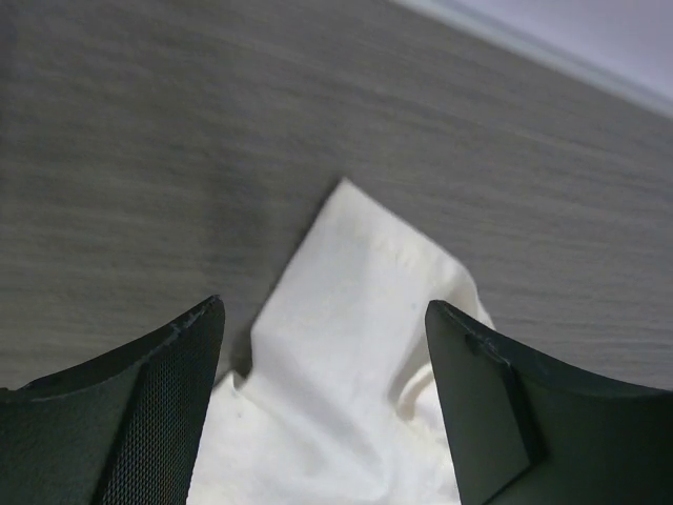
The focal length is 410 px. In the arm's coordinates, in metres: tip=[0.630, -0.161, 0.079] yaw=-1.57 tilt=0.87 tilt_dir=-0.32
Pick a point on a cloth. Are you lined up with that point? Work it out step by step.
Cloth: at (332, 421)
Going straight down, the gripper lands at: (289, 284)
Offset right in the picture ≈ 0.024 m
Offset up in the picture ≈ -0.073 m
Picture right, in the arm's axes = (cos(yaw), sin(yaw)) = (cos(-1.57), sin(-1.57)) = (0.001, -1.000)
Picture up, in the arm's axes = (-sin(yaw), cos(yaw)) = (1.000, 0.001)
Move = offset right × picture right + offset up × picture up = 0.024 × (0.001, -1.000) + (-0.073) × (1.000, 0.001) = (-0.073, -0.024) m
Goal = tip + move = (0.630, -0.161) + (-0.073, -0.024) = (0.557, -0.185) m
Distance to move = √((-0.073)² + (-0.024)²) = 0.077 m
Lined up (within 0.02 m)? 0.077 ≥ 0.02, so no
